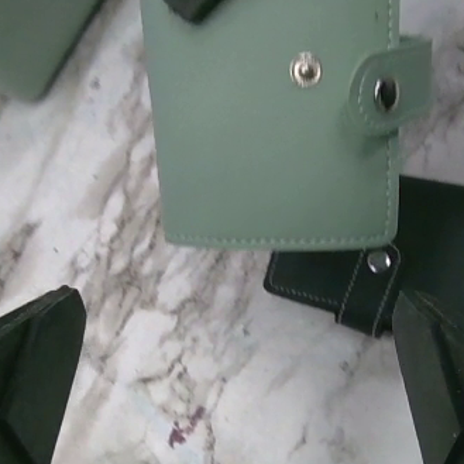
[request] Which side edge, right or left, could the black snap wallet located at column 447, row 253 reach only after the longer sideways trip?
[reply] left
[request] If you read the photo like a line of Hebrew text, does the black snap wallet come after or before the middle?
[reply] before
